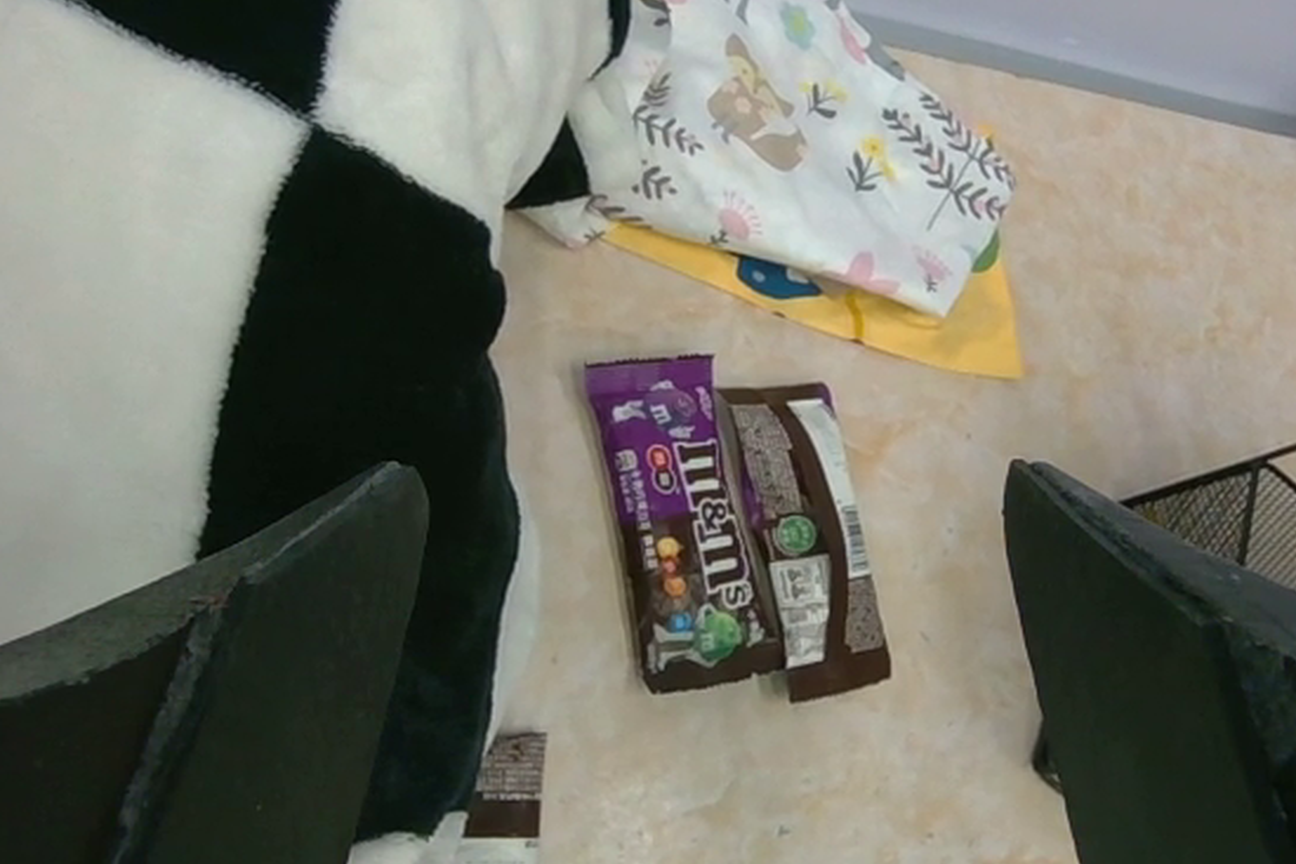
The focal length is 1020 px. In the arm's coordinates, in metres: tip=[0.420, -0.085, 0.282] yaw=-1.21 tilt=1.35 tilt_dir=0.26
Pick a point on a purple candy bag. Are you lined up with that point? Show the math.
Purple candy bag: at (705, 636)
Where the gripper would land, going straight down: (478, 640)
Offset right in the picture ≈ 0.121 m
Offset up in the picture ≈ 0.031 m
Picture right, in the arm's axes = (cos(yaw), sin(yaw)) = (cos(-1.21), sin(-1.21)) = (0.353, -0.936)
Picture up, in the arm's axes = (-sin(yaw), cos(yaw)) = (0.936, 0.353)
Move = offset right × picture right + offset up × picture up = 0.121 × (0.353, -0.936) + 0.031 × (0.936, 0.353) = (0.072, -0.102) m
Goal = tip + move = (0.420, -0.085) + (0.072, -0.102) = (0.492, -0.187) m
Length of the move = √(0.072² + (-0.102)²) = 0.125 m
Lined up (within 0.02 m)? 0.125 ≥ 0.02, so no
